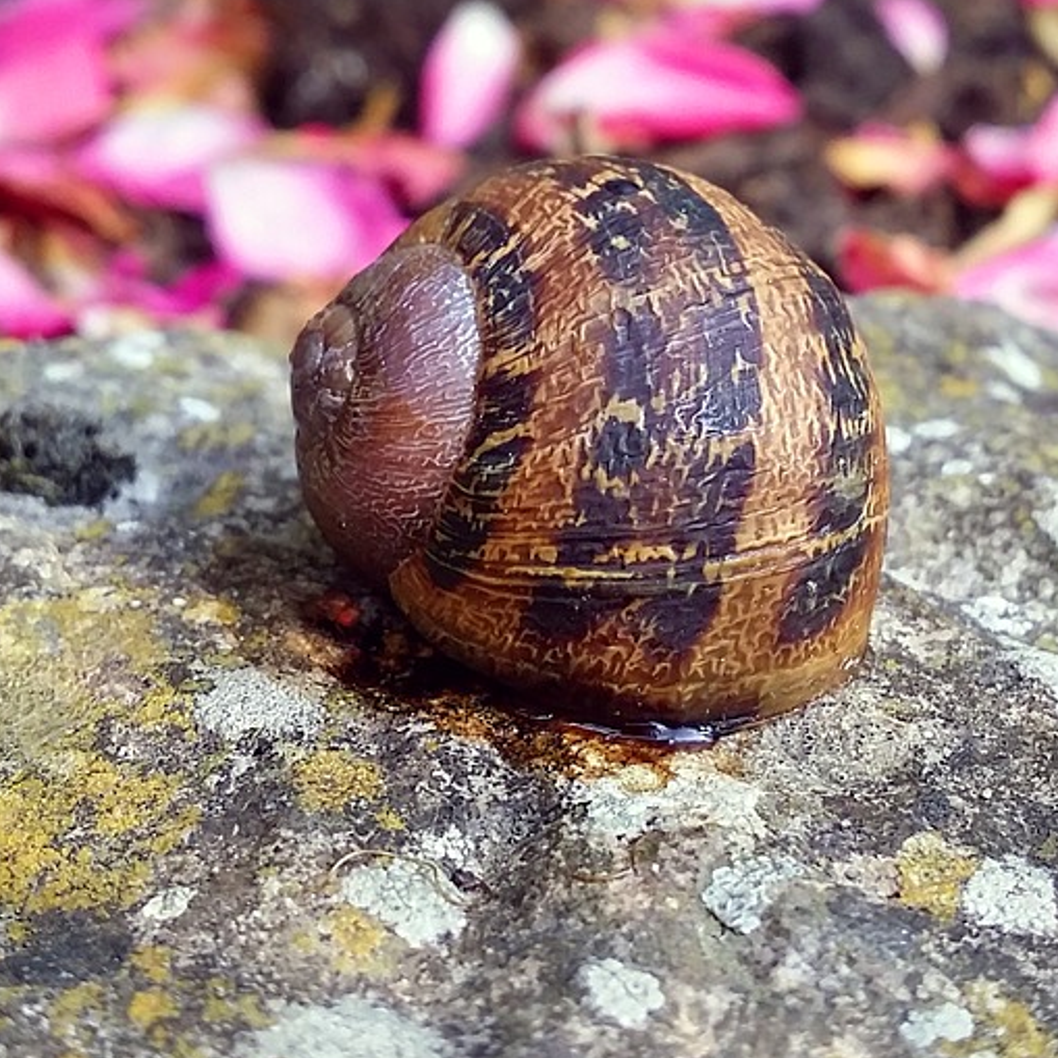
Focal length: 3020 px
Q1. What's the depth of the pink flower petal at (657,92) in this frame? Roughly is fine.
A1. approx. 43 cm

